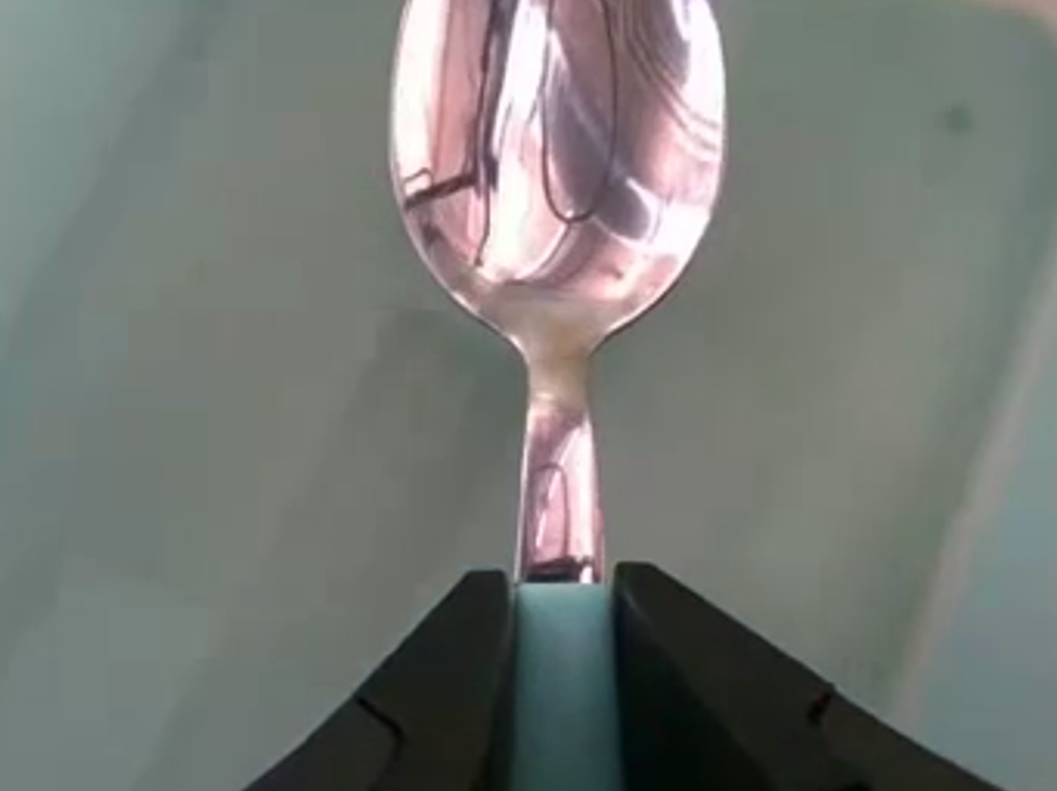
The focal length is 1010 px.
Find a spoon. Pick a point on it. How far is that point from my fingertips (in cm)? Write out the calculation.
Where the fingertips would meet: pixel (557, 607), depth: about 11.0 cm
Spoon: pixel (556, 156), depth: about 10.2 cm
Ahead = object depth - fingertip depth = 10.2 - 11.0 = -0.8 cm
Right of the fingertips: about -0.1 cm
Down from the fingertips: about -4.7 cm
Total distance = sqrt(ahead^2 + right^2 + down^2) = sqrt((-0.8)^2 + (-0.1)^2 + (-4.7)^2) = 4.8 cm
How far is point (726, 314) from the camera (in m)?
0.13
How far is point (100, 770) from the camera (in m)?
0.14
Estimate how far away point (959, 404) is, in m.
0.13
